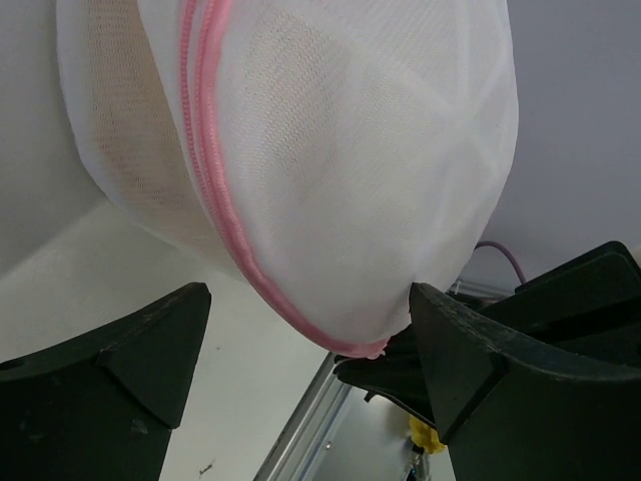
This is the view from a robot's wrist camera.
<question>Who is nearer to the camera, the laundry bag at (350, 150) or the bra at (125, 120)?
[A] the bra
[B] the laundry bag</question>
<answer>B</answer>
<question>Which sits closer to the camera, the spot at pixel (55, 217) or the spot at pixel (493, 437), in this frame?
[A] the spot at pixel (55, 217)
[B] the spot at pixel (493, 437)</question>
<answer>B</answer>
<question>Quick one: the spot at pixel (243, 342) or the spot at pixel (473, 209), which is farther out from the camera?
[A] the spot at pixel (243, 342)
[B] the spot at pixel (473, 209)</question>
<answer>A</answer>
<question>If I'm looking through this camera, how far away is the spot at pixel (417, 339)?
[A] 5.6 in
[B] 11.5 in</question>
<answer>A</answer>
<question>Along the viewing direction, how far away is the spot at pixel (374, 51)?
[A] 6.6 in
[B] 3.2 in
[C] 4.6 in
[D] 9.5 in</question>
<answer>C</answer>
